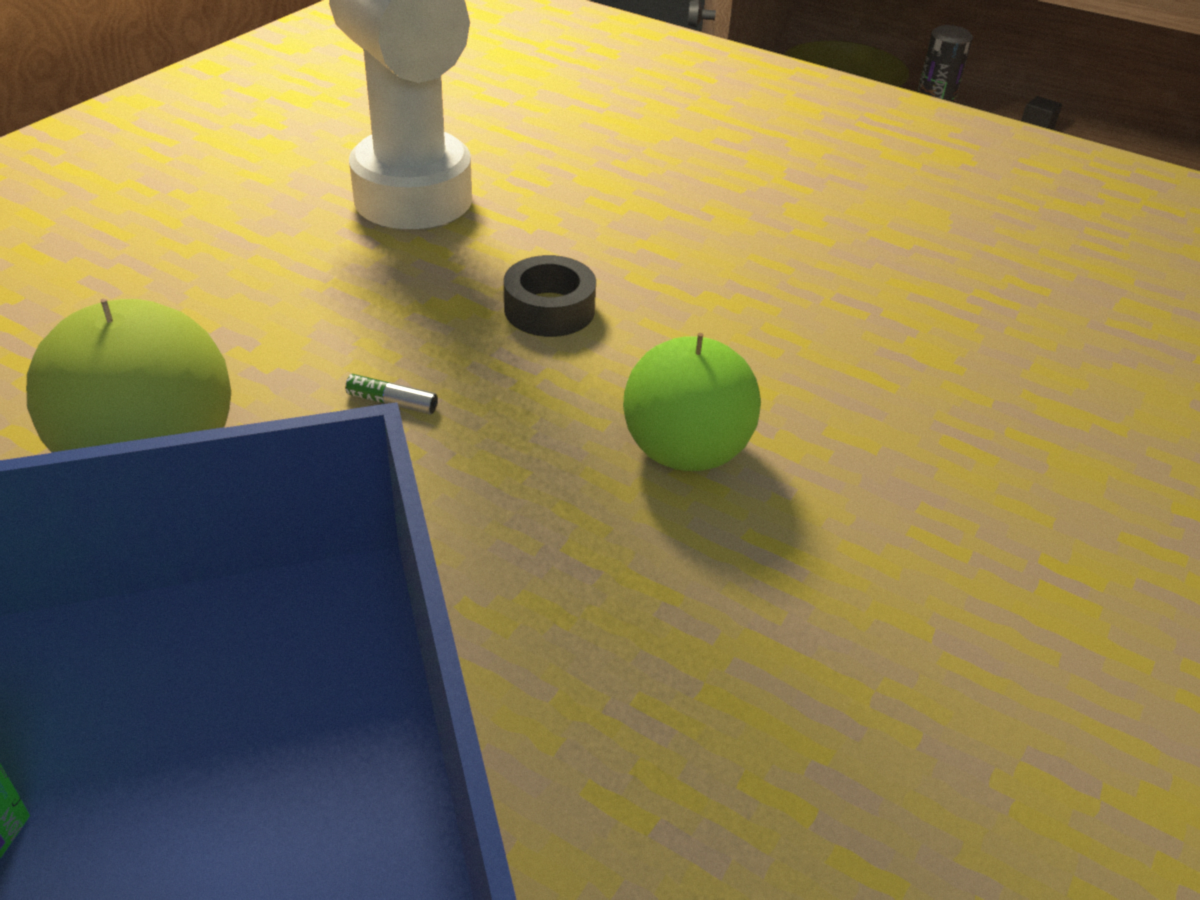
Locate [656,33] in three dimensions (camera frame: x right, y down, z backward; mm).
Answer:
(45, -332, -891)

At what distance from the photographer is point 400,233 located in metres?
0.653

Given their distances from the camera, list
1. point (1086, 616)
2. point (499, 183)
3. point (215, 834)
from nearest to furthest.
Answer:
point (215, 834) → point (1086, 616) → point (499, 183)

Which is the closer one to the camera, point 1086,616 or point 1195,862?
point 1195,862

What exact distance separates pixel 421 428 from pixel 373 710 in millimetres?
160

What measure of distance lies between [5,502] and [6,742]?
84 millimetres

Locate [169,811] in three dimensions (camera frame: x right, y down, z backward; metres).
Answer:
(-0.144, 0.121, -0.374)

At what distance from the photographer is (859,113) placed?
31.43 inches

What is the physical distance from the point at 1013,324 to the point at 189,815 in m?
0.474

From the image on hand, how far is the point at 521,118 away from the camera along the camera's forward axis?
77.0 centimetres

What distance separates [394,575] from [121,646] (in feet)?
0.345

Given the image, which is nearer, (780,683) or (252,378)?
(780,683)

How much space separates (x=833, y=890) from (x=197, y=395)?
12.15 inches

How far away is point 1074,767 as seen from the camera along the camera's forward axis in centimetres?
40.5

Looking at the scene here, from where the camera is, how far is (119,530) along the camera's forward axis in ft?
1.377

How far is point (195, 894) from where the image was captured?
13.90 inches

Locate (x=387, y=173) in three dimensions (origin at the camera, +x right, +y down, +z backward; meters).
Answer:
(-0.121, -0.157, -0.635)

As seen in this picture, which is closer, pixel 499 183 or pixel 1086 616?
pixel 1086 616

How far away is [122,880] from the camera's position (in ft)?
1.166

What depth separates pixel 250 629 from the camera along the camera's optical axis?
16.98 inches

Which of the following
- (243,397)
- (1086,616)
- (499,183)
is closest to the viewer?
(1086,616)

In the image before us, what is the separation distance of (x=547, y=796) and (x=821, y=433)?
0.233 metres

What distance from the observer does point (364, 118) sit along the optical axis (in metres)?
0.760
